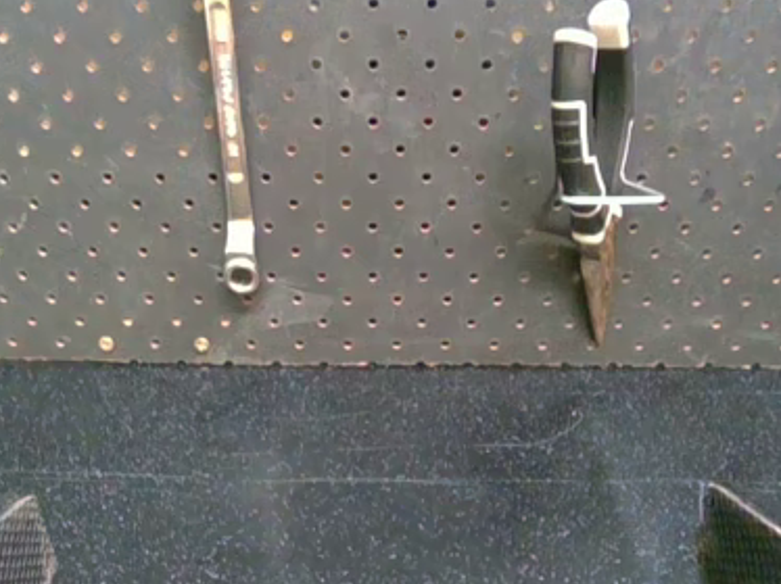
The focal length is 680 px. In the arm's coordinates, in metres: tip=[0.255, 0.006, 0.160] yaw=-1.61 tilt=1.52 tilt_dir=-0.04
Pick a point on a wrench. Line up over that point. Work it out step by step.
Wrench: at (226, 103)
Spot straight below the gripper: below the picture
Gap right in the picture ≈ -0.074 m
Gap up in the picture ≈ 0.239 m
Picture right, in the arm's axes = (cos(yaw), sin(yaw)) = (cos(-1.61), sin(-1.61)) = (-0.039, -0.999)
Picture up, in the arm's axes = (-sin(yaw), cos(yaw)) = (0.999, -0.039)
Move = gap right * picture right + gap up * picture up = -0.074 * (-0.039, -0.999) + 0.239 * (0.999, -0.039) = (0.242, 0.065) m
Target = tip + move = (0.255, 0.006) + (0.242, 0.065) = (0.497, 0.071) m
Length of the move = sqrt(0.242^2 + 0.065^2) = 0.251 m
Lined up to begin with (within 0.02 m)? 0.251 >= 0.02, so no
